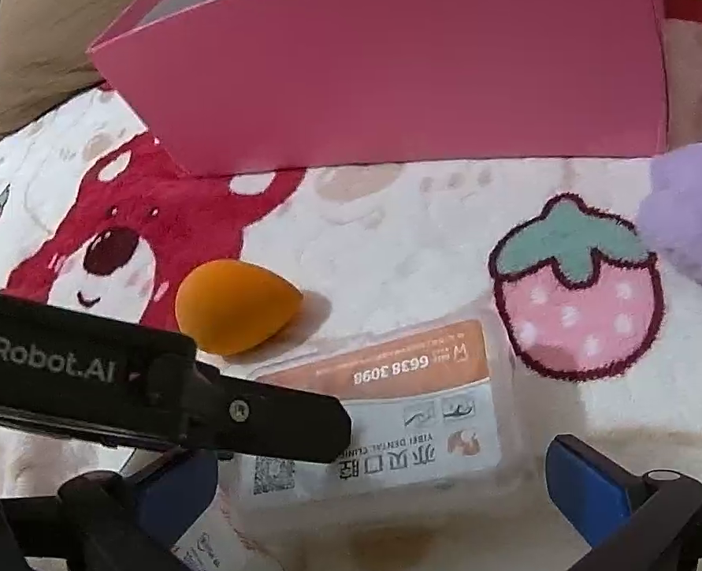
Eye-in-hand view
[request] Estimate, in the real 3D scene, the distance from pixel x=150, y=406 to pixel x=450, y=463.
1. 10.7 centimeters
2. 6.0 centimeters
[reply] 2.
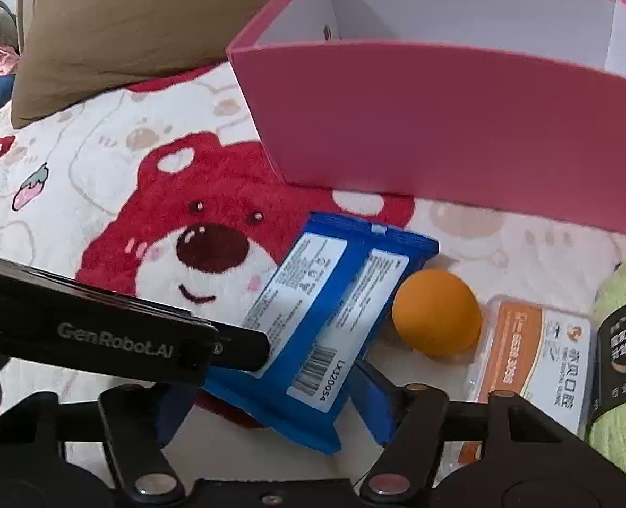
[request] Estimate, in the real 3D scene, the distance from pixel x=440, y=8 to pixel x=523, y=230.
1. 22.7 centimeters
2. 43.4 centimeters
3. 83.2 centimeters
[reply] 1.
